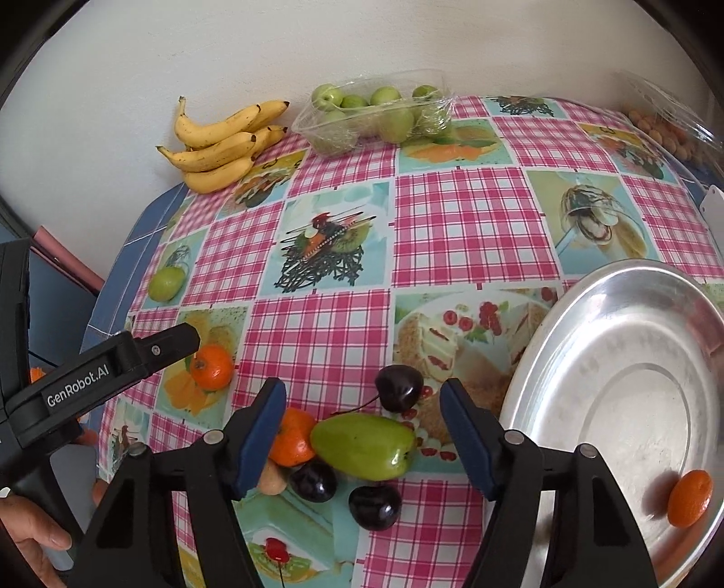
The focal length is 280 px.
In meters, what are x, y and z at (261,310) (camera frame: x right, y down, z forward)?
(-0.083, 0.000, 0.223)

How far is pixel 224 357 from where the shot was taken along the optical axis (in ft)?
0.63

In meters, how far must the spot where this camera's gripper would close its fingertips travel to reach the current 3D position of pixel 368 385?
0.04

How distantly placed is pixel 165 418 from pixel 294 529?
17.1 centimetres

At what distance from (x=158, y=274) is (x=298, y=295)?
19.9cm

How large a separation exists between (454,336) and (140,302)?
0.42 metres

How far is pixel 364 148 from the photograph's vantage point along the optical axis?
280mm

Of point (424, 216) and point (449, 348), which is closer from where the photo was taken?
point (449, 348)

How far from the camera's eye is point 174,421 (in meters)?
0.20

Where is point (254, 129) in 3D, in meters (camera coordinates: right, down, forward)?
(-0.165, -0.280, 0.339)

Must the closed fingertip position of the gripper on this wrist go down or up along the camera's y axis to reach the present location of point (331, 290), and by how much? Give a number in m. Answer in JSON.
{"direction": "up", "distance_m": 0.052}

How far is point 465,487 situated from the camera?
0.12 metres

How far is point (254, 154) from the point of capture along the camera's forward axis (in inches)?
13.83

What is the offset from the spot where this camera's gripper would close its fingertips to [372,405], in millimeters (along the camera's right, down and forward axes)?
(6, 21, 32)

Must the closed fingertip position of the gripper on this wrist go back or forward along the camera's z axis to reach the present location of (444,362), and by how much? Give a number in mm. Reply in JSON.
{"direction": "forward", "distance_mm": 29}

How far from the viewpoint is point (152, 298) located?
10.45 inches

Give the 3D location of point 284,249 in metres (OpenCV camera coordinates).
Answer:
(-0.071, -0.057, 0.247)

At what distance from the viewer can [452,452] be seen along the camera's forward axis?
0.438ft

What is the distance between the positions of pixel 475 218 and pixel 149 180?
2.342 ft

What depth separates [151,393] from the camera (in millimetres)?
231

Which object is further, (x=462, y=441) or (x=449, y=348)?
(x=449, y=348)

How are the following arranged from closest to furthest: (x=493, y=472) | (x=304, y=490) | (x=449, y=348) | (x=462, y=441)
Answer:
(x=493, y=472), (x=462, y=441), (x=304, y=490), (x=449, y=348)

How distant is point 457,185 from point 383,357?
0.525 ft

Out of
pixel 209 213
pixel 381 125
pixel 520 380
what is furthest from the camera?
pixel 209 213

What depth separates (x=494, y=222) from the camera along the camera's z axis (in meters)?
0.19

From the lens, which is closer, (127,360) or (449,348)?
(127,360)

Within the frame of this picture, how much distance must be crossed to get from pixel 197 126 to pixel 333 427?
46.6 cm
